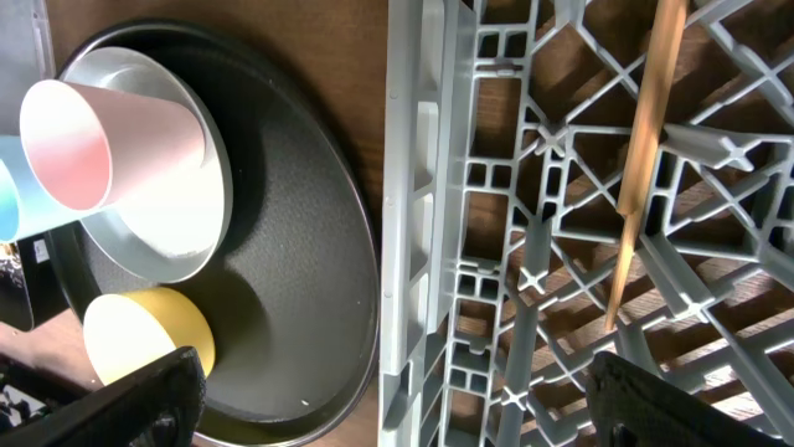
**Question:** The gripper won't move. Which way, right or left in this image, does the chopstick near (660,31) have to travel to get in line with it?
**Answer:** left

**Question:** To bring the light-blue cup near (34,215) to the chopstick near (660,31), is the motion to the right or to the left in the image?
**Answer:** right

**Question:** Should the pink cup near (108,138) be slid right or left to be centred horizontally, assuming the camera doesn't move?
**Answer:** right

**Question:** The chopstick near (660,31) is staying where it is; to get the light-blue cup near (34,215) there, must it go farther from the camera or closer to it?
**Answer:** closer

**Question:** To put the chopstick near (660,31) at the light-blue cup near (34,215), which way in the frame must it move? Answer with up or down.
**Answer:** down

**Question:** robot gripper, avoid the pink cup near (108,138): which vertical image direction?
**Answer:** down

